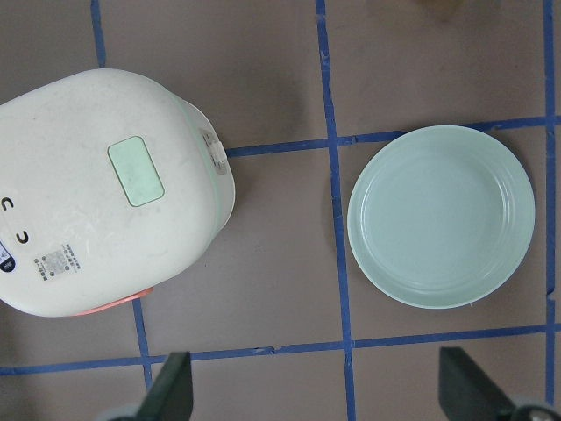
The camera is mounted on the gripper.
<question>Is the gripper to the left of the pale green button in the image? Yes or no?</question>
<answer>no</answer>
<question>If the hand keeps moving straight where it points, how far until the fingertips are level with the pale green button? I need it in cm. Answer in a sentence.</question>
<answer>It's 12.5 cm.</answer>
